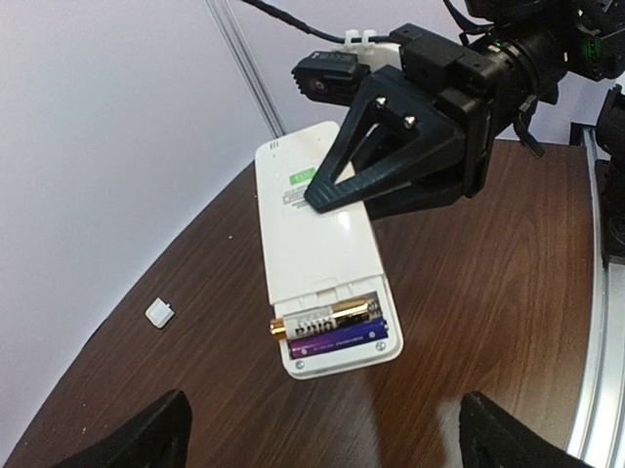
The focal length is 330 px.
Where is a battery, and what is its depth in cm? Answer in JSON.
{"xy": [374, 331], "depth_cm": 13.1}
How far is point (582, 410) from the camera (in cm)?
19.1
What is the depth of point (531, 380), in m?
0.232
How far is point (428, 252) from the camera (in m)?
0.384
